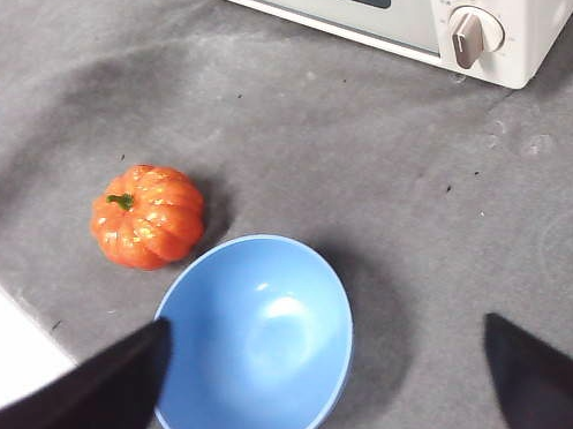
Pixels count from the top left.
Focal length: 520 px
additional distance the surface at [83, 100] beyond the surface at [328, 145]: 5 in.
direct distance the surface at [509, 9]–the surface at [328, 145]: 7 in.
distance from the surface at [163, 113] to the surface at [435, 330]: 13 in.
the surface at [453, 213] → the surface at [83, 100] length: 16 in.
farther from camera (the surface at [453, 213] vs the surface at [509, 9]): The surface at [453, 213].
